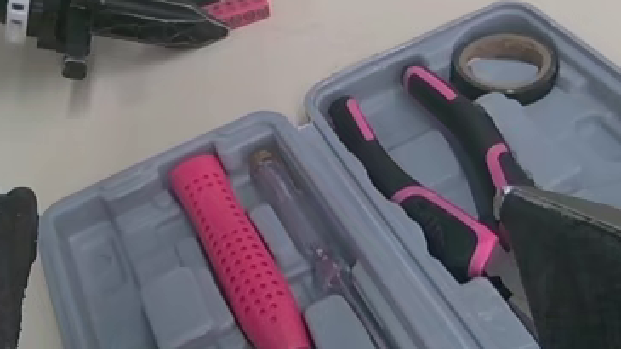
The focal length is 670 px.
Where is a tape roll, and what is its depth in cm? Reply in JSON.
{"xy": [494, 46], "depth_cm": 31.3}
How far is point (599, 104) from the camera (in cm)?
27.9
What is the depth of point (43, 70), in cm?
39.0
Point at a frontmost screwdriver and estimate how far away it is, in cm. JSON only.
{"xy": [271, 174], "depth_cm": 28.8}
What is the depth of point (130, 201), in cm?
29.7
